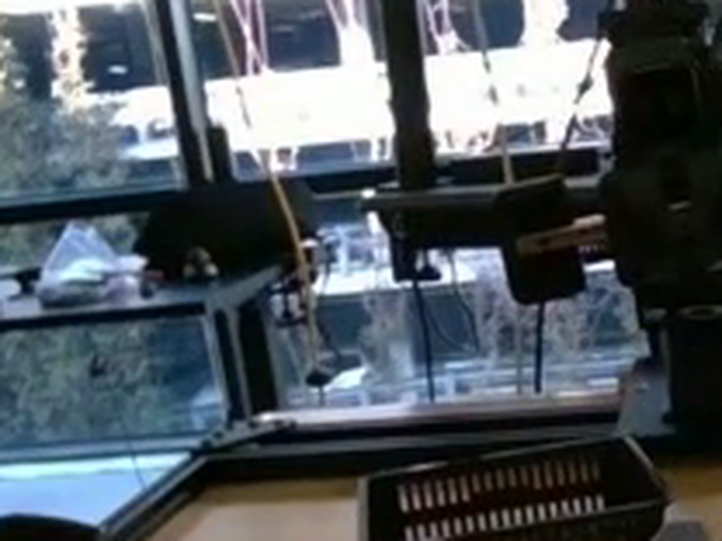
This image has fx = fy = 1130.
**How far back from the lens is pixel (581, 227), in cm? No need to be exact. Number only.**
58

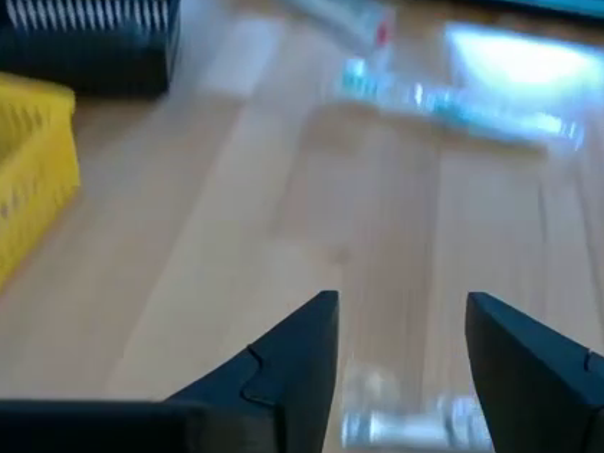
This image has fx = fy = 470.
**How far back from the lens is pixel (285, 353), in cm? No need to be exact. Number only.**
7

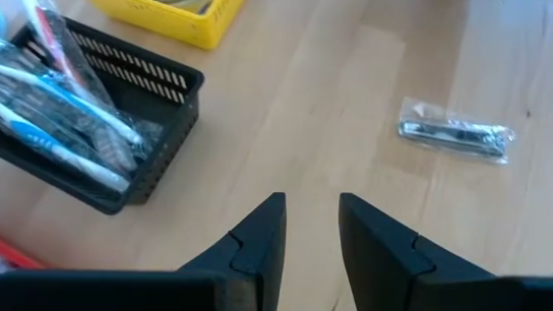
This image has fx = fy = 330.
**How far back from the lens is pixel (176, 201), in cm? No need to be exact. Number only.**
26

